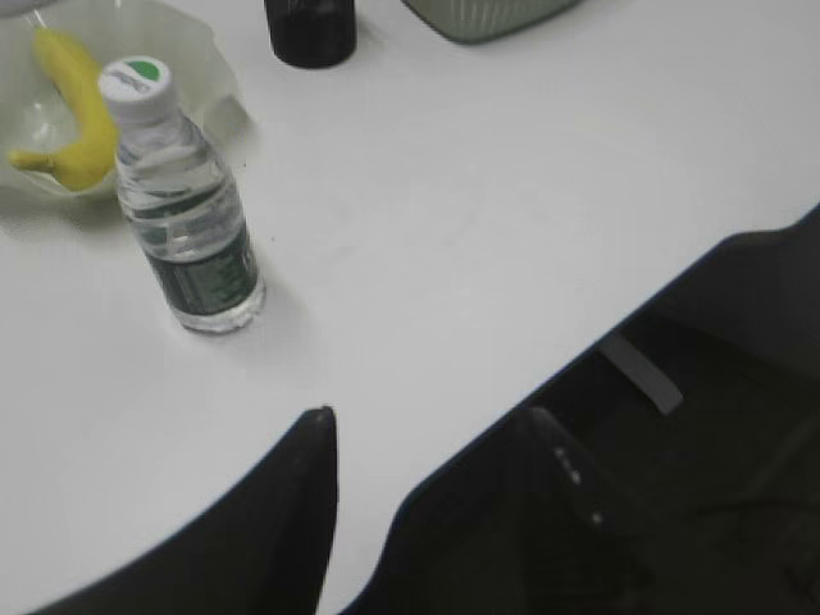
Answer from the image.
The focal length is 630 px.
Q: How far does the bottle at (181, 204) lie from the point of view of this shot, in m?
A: about 0.307 m
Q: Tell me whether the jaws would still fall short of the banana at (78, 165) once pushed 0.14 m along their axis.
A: yes
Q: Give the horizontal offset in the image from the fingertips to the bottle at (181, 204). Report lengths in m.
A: 0.115 m to the left
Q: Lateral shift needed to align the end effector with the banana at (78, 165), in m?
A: 0.219 m to the left
